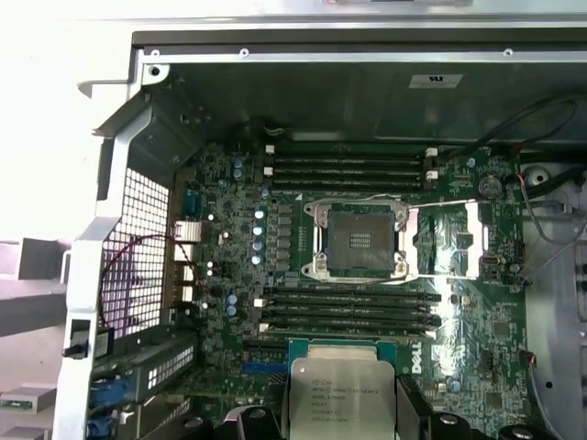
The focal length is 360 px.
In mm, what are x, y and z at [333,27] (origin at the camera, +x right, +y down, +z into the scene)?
(21, -104, 190)

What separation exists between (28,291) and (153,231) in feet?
0.59

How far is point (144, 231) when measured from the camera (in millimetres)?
262

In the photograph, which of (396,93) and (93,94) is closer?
(93,94)

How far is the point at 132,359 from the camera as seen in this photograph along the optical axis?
0.733ft

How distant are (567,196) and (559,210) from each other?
0.049 feet

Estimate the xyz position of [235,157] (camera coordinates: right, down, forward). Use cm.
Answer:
(-5.4, -6.3, 33.9)

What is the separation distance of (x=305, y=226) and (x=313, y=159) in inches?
2.46

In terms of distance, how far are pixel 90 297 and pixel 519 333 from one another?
0.32m

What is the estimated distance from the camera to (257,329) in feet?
1.04

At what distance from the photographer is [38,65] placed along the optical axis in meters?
0.39

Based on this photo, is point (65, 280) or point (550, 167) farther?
point (550, 167)

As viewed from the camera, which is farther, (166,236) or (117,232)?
(166,236)

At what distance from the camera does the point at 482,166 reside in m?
0.32

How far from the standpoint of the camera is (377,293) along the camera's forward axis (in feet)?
1.03

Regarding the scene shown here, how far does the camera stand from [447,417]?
0.10 metres

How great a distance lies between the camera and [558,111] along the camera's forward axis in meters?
0.25

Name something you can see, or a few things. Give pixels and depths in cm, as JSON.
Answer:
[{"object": "cpu", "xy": [338, 397], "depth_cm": 14.7}, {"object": "board", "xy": [228, 247], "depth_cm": 33.0}]
